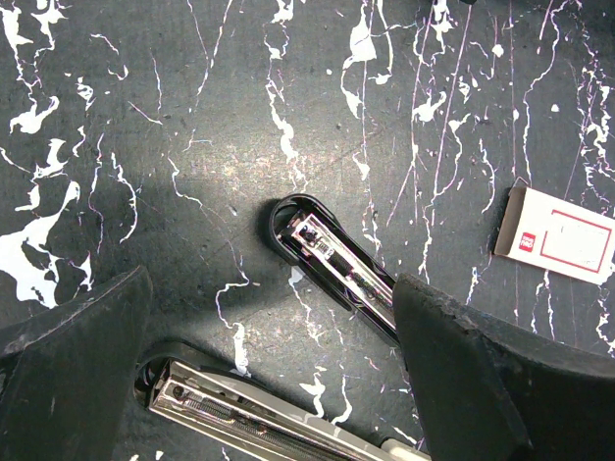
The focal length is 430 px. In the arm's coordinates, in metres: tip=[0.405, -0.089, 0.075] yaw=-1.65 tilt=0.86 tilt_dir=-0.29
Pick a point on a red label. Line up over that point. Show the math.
Red label: at (526, 242)
Spot straight below the gripper: (241, 262)
Error right in the image ≈ 0.153 m
Error up in the image ≈ 0.008 m
Image right, in the arm's axes = (cos(yaw), sin(yaw)) = (cos(-1.65), sin(-1.65)) = (-0.079, -0.997)
Image up, in the arm's axes = (-sin(yaw), cos(yaw)) = (0.997, -0.079)
Move = error right · image right + error up · image up = 0.153 · (-0.079, -0.997) + 0.008 · (0.997, -0.079) = (-0.004, -0.153) m
Goal = tip + move = (0.405, -0.089) + (-0.004, -0.153) = (0.401, -0.242) m
Distance to move = √((-0.004)² + (-0.153)²) = 0.153 m
Lined up already (within 0.02 m)? 0.153 ≥ 0.02, so no
